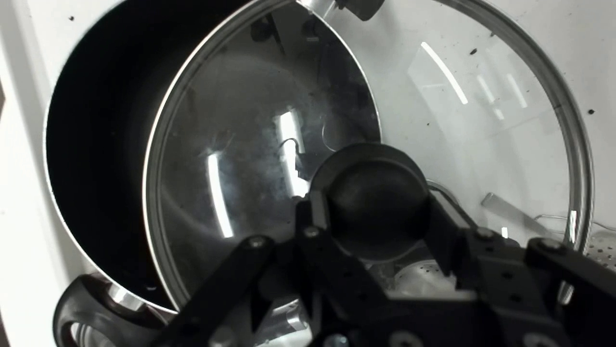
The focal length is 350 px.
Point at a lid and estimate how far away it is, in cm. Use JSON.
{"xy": [306, 81], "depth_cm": 20.6}
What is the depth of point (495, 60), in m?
0.34
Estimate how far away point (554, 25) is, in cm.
32.8
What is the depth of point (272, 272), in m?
0.11
